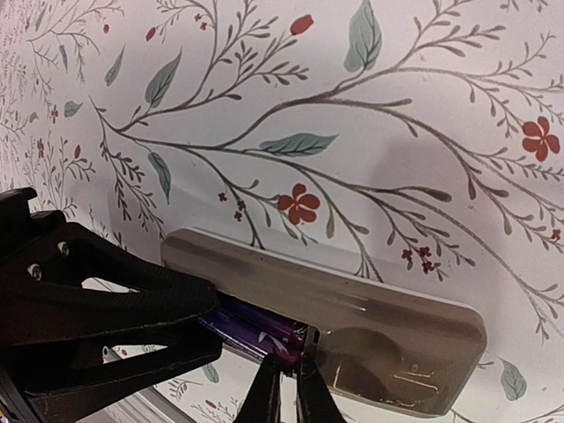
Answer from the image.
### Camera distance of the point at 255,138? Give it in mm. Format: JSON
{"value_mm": 112}

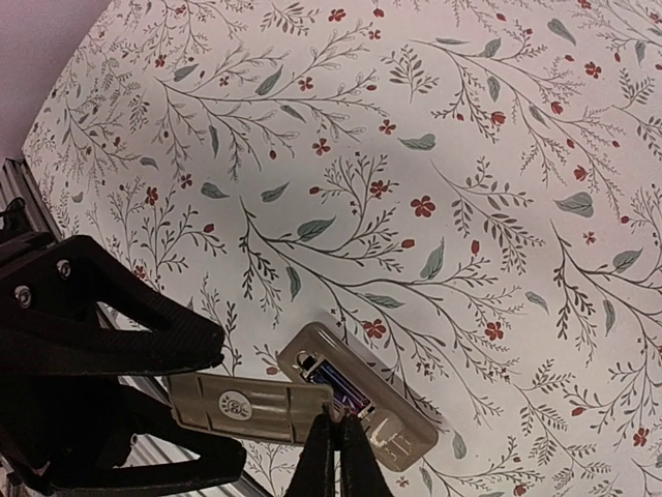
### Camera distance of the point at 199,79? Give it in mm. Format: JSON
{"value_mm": 315}

